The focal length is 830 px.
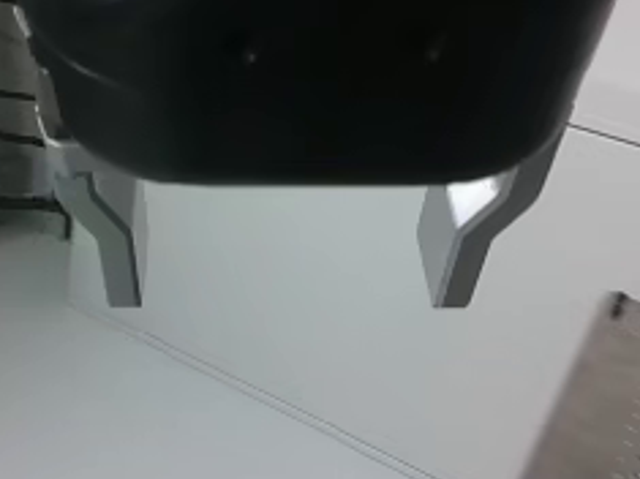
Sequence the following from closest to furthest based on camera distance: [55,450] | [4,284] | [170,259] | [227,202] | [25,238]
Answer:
1. [55,450]
2. [227,202]
3. [170,259]
4. [4,284]
5. [25,238]

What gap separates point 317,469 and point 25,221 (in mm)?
1060

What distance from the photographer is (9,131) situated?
1.912 meters

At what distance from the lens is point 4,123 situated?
6.249 ft

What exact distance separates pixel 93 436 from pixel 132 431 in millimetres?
68

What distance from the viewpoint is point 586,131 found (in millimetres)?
1193

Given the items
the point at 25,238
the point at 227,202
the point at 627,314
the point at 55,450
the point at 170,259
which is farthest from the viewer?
the point at 25,238

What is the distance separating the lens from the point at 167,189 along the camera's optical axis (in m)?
1.541

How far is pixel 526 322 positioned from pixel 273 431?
506mm

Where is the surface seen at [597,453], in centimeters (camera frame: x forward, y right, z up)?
(54.8, 17.5, -13.6)

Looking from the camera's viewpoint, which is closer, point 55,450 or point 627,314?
point 627,314

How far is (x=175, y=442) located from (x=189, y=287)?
306 millimetres

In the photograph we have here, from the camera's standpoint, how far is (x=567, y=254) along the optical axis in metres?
1.253

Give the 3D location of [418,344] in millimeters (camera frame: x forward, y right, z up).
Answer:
(1411, 163, -176)

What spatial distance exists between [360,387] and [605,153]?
581 mm

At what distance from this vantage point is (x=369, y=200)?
136.5 centimetres

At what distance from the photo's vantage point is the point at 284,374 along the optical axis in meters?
1.553

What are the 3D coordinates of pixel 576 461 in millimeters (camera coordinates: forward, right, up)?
(535, 157, -138)

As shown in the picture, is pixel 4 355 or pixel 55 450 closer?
pixel 55 450

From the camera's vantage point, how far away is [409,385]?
1.444 meters

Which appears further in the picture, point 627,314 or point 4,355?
point 4,355

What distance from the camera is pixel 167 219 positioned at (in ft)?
5.128

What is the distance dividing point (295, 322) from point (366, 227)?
244 mm
